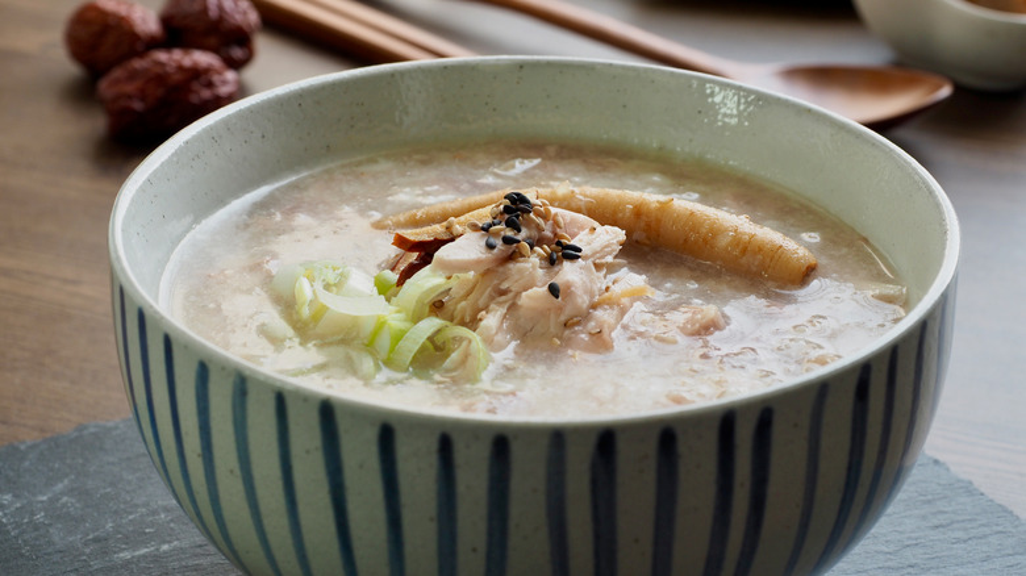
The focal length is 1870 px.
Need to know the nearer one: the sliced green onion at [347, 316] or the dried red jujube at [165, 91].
the sliced green onion
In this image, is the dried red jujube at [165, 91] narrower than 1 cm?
no
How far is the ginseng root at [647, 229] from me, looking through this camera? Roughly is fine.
36 cm
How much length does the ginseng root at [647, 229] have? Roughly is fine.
8 cm
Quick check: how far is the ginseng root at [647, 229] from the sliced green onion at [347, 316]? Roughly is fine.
7 cm
